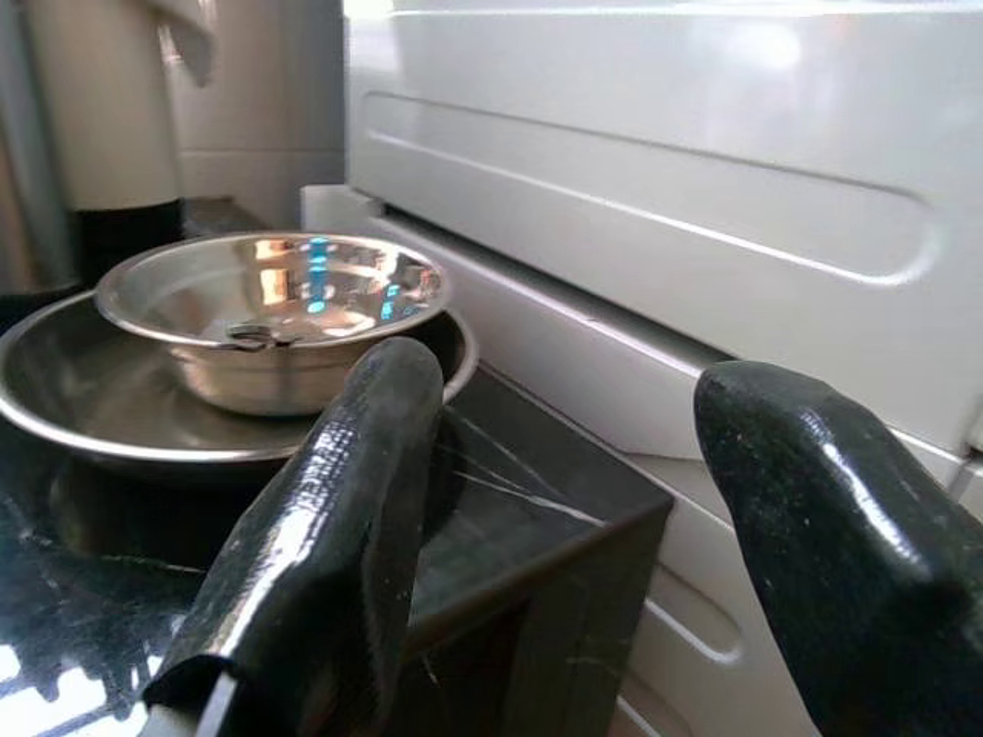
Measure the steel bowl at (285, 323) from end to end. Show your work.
True size ≈ 11.3 cm
Edges: (114, 323), (421, 323)
Apparent size = 421 - 114 = 307 px
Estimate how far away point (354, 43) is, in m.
0.485
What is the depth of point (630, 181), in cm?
29.9
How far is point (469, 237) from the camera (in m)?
0.408
